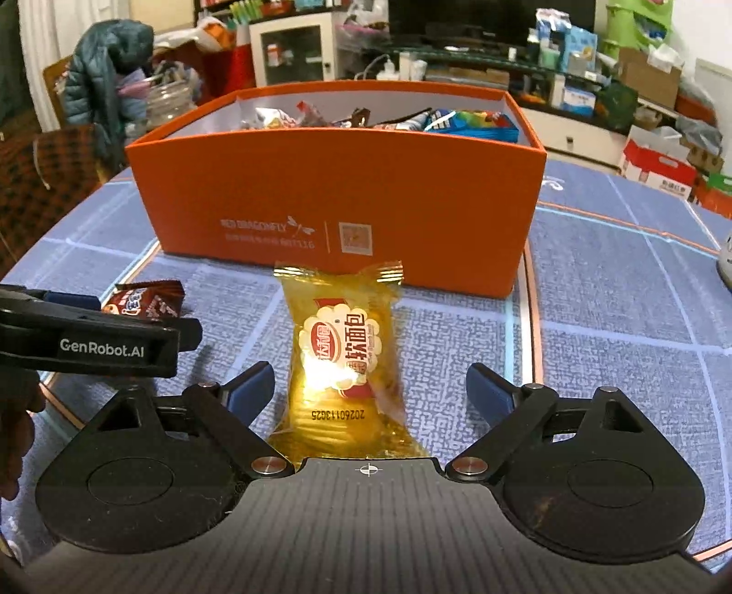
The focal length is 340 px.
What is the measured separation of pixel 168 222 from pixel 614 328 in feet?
1.116

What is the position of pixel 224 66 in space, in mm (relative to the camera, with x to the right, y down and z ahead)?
(-744, -1112, 1345)

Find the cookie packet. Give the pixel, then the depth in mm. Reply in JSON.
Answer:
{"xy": [147, 299], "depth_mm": 184}

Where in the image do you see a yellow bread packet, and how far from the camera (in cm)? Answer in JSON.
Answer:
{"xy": [343, 361], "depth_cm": 13.2}

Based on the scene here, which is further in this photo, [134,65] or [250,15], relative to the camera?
[250,15]

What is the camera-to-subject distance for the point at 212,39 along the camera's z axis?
1.168 m

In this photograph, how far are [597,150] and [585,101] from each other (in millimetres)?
212

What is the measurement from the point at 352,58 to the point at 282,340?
1.601 meters

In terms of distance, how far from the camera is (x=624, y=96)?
892mm

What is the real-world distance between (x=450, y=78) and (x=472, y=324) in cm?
139.3

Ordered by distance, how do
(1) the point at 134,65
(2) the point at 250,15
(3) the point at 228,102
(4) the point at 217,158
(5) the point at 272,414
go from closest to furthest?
(5) the point at 272,414
(4) the point at 217,158
(3) the point at 228,102
(1) the point at 134,65
(2) the point at 250,15

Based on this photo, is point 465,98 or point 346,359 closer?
point 346,359

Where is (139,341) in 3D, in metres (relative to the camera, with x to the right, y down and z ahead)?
(-0.082, 0.019, 0.099)

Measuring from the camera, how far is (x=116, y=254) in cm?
26.8

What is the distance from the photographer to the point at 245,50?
135.7 centimetres

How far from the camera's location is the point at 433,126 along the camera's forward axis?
185 mm

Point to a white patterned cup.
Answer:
(725, 260)

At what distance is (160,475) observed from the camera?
0.044m

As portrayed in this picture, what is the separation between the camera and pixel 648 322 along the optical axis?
7.35 inches

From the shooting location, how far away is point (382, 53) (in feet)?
4.165
